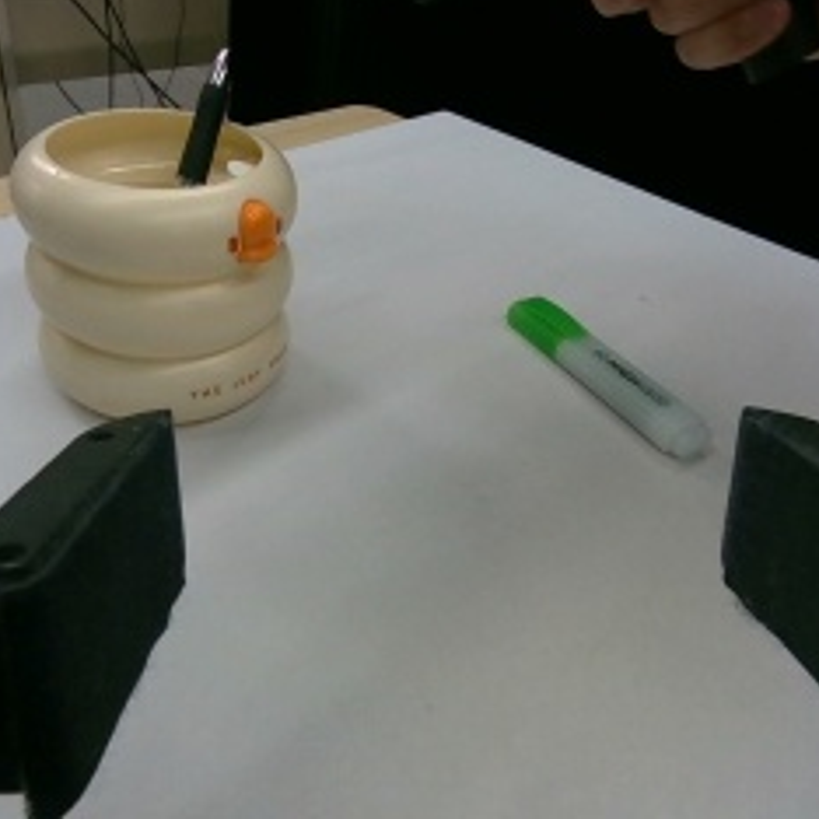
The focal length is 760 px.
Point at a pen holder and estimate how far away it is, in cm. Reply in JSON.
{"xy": [155, 257], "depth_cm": 25.6}
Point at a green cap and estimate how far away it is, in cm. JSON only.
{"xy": [540, 320], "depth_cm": 38.6}
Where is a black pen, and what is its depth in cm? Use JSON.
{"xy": [197, 159], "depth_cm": 28.8}
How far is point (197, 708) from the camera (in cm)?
21.5
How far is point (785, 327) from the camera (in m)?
0.442
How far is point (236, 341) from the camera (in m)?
0.291
